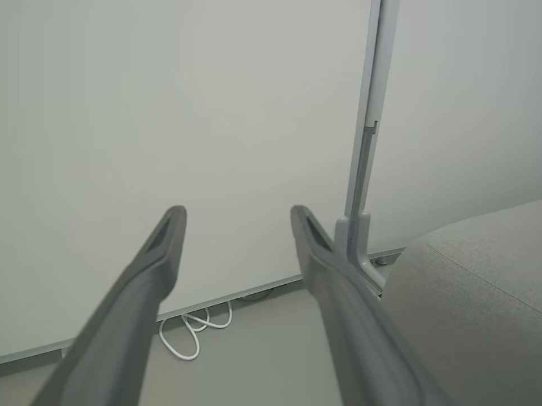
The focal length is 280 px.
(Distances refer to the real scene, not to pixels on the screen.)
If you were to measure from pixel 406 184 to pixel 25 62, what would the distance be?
94.3cm

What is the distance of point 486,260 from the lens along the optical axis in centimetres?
44.6

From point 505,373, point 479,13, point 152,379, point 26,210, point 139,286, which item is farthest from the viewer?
point 479,13

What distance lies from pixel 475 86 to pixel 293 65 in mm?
614

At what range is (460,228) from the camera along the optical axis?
54.6 centimetres

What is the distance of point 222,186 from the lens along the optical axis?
60.5cm

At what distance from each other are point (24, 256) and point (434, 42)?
1046 mm

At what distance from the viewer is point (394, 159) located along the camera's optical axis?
0.80 metres

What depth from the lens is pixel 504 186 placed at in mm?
1118

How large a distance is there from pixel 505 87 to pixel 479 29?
9.77 inches

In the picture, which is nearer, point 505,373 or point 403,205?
point 505,373

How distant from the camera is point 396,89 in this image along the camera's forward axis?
0.71 meters

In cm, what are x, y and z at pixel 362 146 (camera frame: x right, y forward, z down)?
(24.0, 74.3, -14.9)

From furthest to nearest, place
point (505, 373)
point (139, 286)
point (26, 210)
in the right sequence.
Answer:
1. point (26, 210)
2. point (505, 373)
3. point (139, 286)

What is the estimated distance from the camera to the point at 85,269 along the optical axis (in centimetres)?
54.0

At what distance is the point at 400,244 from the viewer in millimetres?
970

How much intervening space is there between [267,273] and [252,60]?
1.720 feet

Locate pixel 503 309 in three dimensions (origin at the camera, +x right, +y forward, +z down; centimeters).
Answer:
(31.4, 39.0, 14.5)

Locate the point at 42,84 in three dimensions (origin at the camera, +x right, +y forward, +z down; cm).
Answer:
(-36.7, 39.8, -19.1)

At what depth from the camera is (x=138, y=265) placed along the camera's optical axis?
78 mm

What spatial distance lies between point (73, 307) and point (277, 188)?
0.52m

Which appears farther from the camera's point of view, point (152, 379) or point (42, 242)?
point (152, 379)

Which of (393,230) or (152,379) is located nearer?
(152,379)
